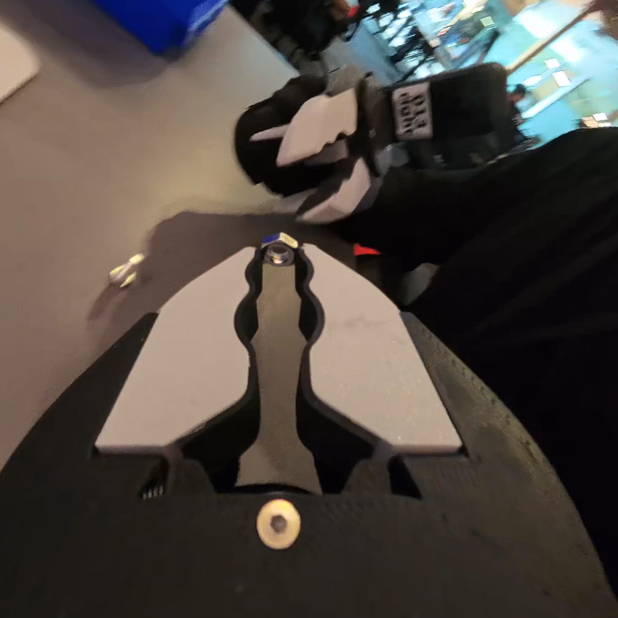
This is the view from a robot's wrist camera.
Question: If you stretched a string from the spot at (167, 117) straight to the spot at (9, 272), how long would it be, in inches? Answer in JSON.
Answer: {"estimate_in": 9.3}

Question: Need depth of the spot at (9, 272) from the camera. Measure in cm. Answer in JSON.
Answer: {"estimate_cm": 19.3}

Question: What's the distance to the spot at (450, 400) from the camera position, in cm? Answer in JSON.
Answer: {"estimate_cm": 7.5}

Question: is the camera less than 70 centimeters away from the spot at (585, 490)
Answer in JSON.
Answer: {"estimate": true}

